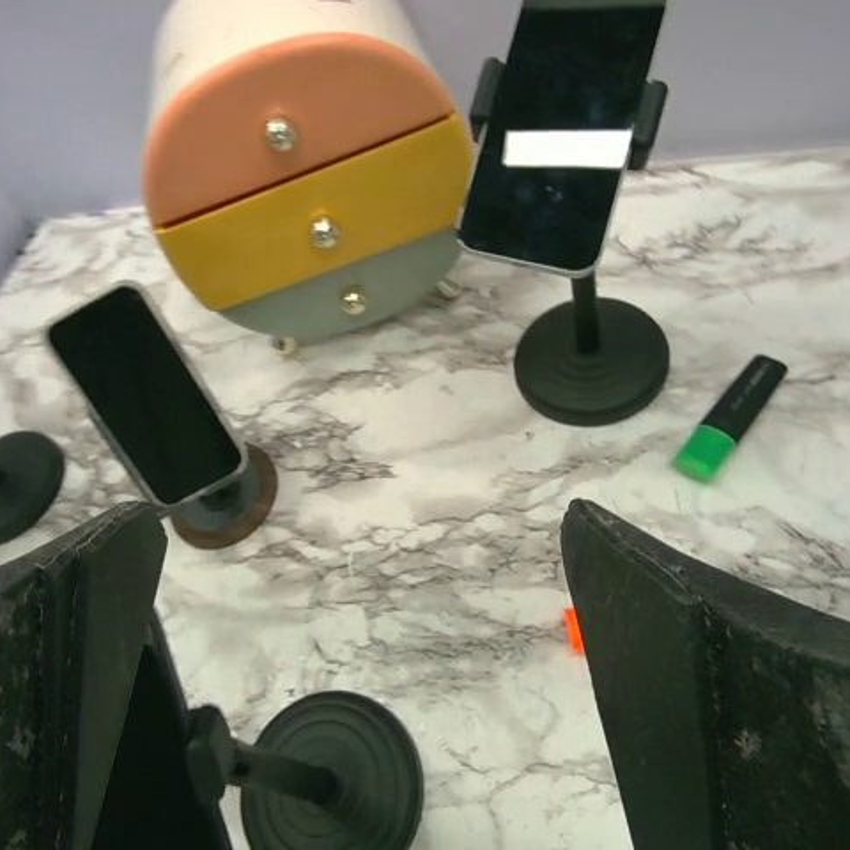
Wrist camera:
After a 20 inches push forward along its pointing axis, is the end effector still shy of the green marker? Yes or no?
no
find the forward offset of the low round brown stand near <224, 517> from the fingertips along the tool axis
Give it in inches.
about 8.4 inches
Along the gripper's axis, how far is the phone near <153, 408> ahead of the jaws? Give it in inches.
about 9.2 inches
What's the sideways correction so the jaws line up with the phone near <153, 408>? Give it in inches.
5.9 inches left
